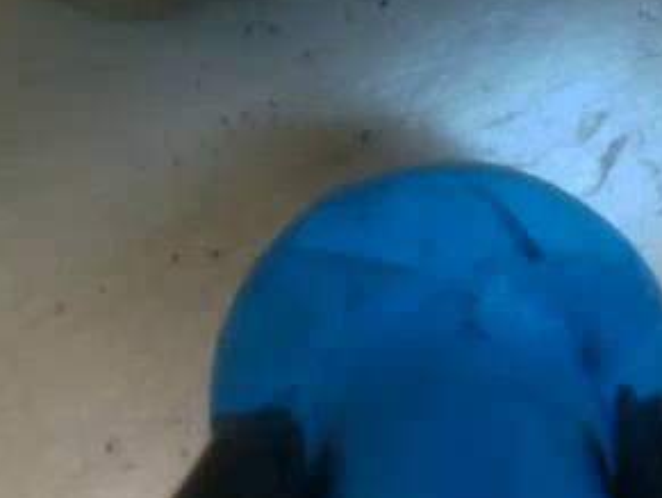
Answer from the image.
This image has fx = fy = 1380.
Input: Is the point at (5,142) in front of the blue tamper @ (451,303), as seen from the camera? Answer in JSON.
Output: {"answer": false}
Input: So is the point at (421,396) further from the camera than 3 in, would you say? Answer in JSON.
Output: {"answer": true}
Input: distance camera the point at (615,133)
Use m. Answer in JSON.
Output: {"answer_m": 0.183}
